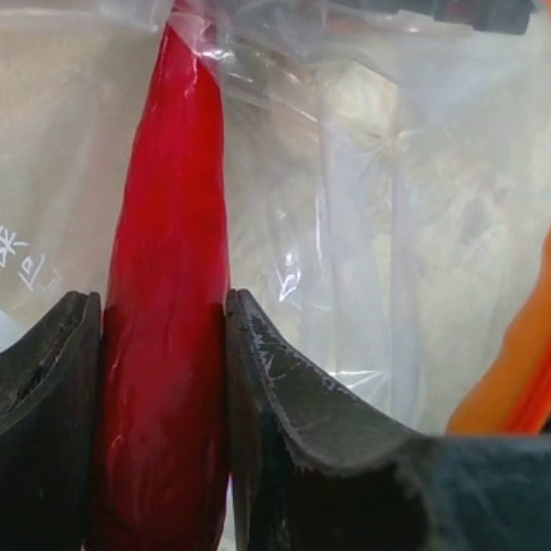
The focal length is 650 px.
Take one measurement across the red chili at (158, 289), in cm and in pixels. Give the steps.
Physical size ≈ 2.4 cm
Edge pixels: (108, 286), (225, 294)
Apparent size = √((225 - 108)² + (294 - 286)²) = 117 px
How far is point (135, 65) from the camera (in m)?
0.208
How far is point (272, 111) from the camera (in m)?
0.227
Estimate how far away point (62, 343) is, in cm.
10.6
